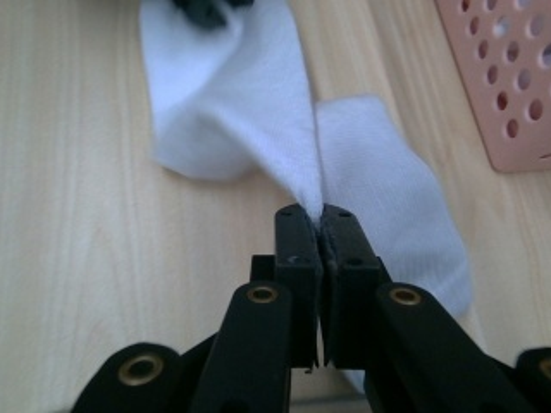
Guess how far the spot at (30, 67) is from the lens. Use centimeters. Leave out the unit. 18.7
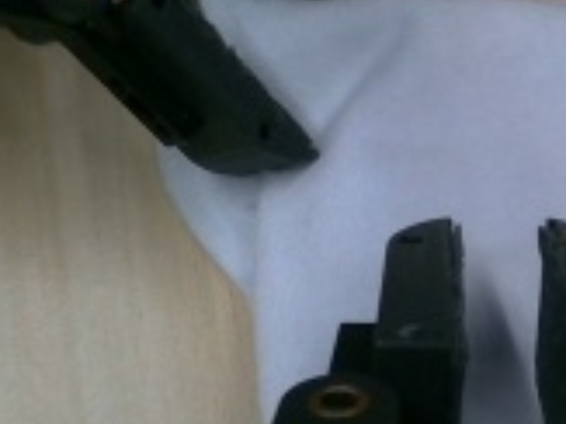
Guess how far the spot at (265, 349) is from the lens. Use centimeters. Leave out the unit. 11.8
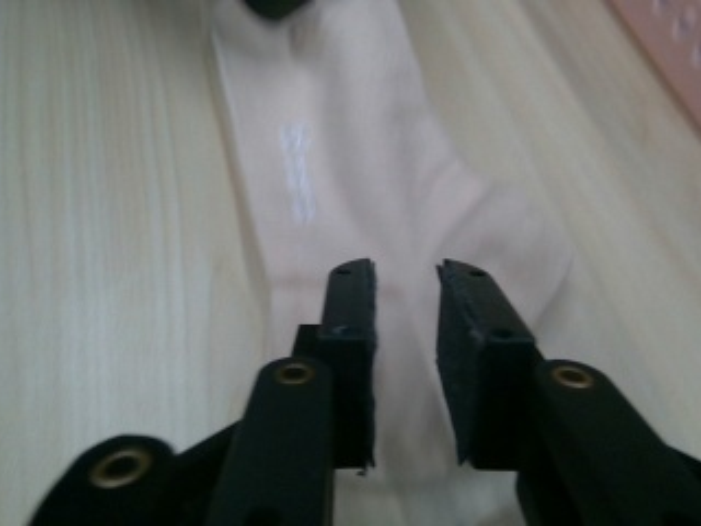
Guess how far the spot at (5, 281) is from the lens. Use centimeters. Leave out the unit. 14.7
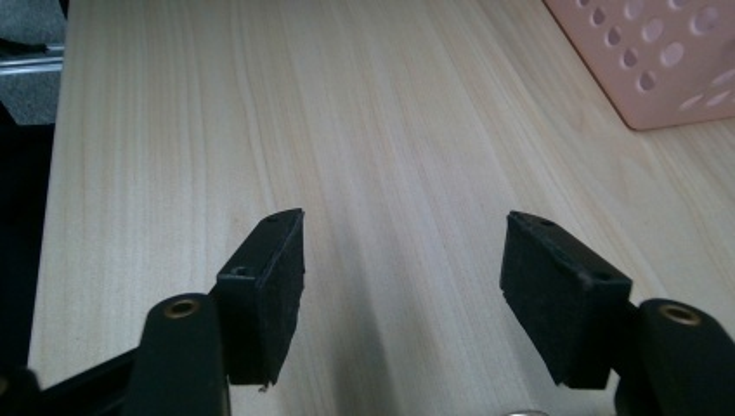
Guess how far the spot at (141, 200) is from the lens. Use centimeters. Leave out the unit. 15.1
